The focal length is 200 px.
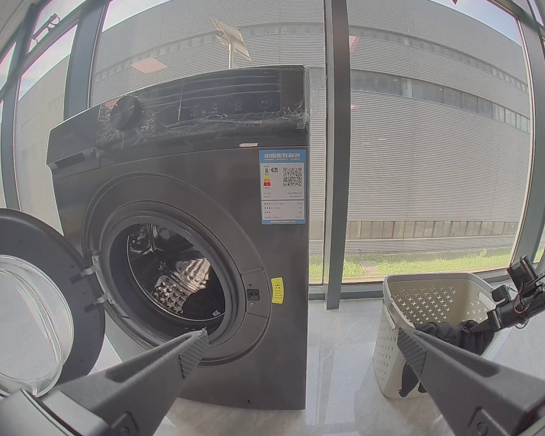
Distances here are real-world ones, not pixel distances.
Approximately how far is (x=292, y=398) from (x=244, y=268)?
1.426 ft

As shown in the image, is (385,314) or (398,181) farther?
(398,181)

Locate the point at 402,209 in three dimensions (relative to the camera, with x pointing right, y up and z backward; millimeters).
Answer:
(653, 49, -904)

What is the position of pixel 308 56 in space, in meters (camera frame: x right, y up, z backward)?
(0.146, 0.750, -0.789)

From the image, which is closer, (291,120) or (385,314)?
(291,120)

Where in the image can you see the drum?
[174,283]

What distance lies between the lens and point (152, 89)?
0.284 m

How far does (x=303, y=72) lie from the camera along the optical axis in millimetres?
254

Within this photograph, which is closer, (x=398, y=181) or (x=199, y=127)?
(x=199, y=127)

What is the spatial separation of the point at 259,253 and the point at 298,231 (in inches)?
2.88

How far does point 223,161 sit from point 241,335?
345mm

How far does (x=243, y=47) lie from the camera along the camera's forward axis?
795 mm

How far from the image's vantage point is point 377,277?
1021 millimetres

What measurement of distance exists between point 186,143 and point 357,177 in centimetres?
80.0

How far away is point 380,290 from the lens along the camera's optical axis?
965 mm

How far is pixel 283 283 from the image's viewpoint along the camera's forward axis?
33.9cm

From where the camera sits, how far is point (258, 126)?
274mm

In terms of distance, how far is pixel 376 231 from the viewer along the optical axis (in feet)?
3.129
